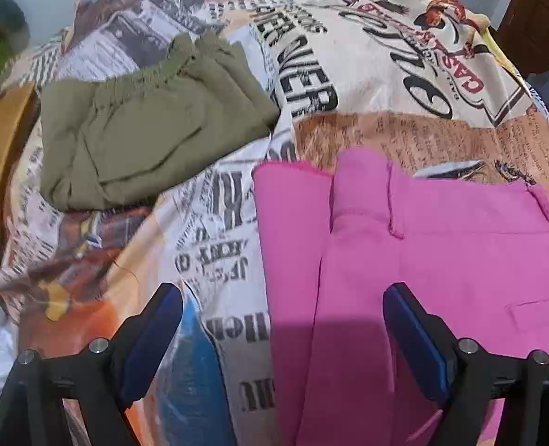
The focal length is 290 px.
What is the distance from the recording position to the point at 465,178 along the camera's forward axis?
0.769 ft

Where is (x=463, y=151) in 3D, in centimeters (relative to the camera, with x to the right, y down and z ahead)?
(19.2, -7.0, 23.9)

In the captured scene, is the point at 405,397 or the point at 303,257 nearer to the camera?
the point at 405,397

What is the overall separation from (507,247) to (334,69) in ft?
0.679

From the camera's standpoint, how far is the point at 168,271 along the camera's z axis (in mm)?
204

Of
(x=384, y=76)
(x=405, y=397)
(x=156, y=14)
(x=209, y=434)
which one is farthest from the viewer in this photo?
(x=156, y=14)

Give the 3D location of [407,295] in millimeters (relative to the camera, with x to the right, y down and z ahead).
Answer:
(48, 27, 94)

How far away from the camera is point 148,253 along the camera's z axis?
225mm

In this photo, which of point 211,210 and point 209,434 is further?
point 211,210

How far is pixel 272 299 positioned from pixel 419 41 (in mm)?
381

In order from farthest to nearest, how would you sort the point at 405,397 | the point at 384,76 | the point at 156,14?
the point at 156,14
the point at 384,76
the point at 405,397

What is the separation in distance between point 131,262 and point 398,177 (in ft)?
0.709

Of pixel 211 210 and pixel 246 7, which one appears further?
pixel 246 7

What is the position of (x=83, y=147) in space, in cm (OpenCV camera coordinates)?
(-21.0, -7.9, 25.5)

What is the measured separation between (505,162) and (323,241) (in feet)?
0.959

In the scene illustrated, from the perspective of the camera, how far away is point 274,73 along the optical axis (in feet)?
0.867

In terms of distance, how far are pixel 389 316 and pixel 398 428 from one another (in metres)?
0.050

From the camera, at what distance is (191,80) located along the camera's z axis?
280 millimetres

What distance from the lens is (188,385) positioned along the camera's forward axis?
13.0cm

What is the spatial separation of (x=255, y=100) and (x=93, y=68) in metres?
0.306

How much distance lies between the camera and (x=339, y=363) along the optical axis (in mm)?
106

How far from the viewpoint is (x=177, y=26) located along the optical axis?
385 millimetres

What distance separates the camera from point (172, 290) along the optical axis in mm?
103
